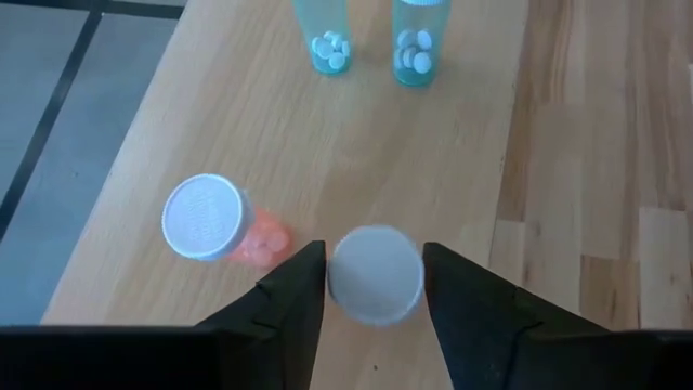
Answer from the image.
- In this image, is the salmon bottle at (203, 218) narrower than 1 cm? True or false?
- false
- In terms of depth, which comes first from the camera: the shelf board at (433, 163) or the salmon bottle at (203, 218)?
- Should be the salmon bottle.
